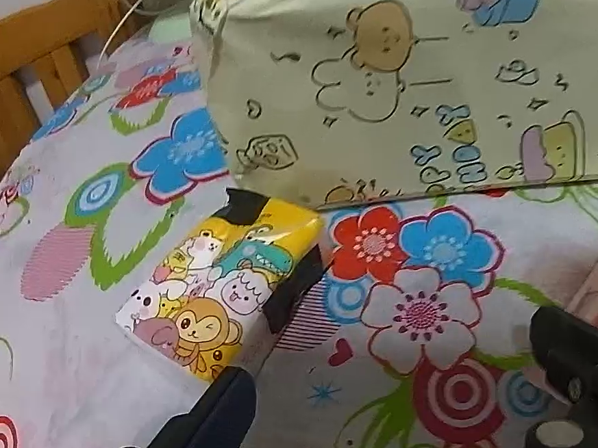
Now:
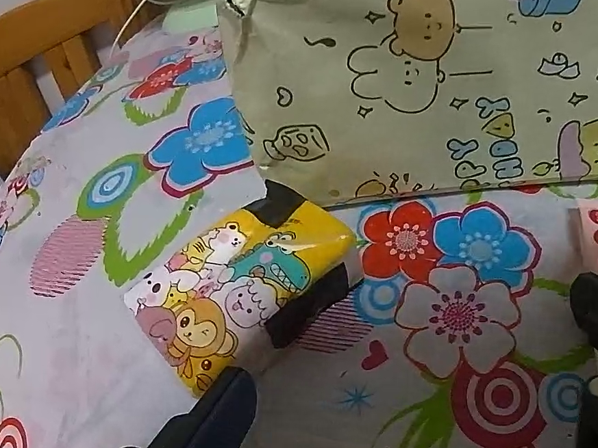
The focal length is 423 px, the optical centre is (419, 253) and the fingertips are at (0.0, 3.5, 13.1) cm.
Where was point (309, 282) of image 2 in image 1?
[292, 266]
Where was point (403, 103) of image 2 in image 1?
[366, 113]
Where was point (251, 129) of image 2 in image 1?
[225, 140]
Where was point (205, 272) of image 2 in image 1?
[191, 278]
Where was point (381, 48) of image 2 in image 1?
[343, 62]
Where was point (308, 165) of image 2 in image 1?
[279, 173]
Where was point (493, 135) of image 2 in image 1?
[455, 141]
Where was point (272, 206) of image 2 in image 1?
[240, 209]
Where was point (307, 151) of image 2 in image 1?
[277, 160]
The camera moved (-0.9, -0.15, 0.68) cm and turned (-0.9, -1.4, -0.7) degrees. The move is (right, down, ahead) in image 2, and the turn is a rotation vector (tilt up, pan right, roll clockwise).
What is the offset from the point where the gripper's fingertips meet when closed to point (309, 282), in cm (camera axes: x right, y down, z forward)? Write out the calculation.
Same point in image 1: (292, 266)
Lens distortion: too large to triangulate
Depth ≈ 12.4 cm
Right of the camera = (x - centre x) · depth / focal length = (309 - 419) · 12.4 / 423 = -3.2 cm
Down from the camera = (y - centre y) · depth / focal length = (282 - 253) · 12.4 / 423 = 0.9 cm
Offset = (right, down, depth) - fingertips = (-3.2, 0.9, 12.4) - (0.0, 3.5, 13.1) = (-3.2, -2.6, -0.7) cm
If I closed now, would that point be between the fingertips? no
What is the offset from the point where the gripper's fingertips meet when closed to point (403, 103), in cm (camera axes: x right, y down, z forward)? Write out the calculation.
Same point in image 1: (366, 113)
Lens distortion: small
Without the rotation = (366, 113) rotated by (0.9, 1.4, 0.7) degrees = (378, 105)
Shift in x = 378 - 403 = -25 px
Pixels from centre = 378 - 419 = -41 px
Depth = (focal length · move right - pixels from centre · move ahead) / shift = (423 · (-0.9) - (-41) · 0.68) / (-25) = (-380.7 - (-27.88)) / (-25) = -352.82 / (-25) = 14.1 cm
Right of the camera ≈ -0.5 cm
Down from the camera ≈ -5.3 cm
Offset = (right, down, depth) - fingertips = (-0.5, -5.3, 14.1) - (0.0, 3.5, 13.1) = (-0.5, -8.8, 1.0) cm
If I closed now, would that point be between the fingertips? no
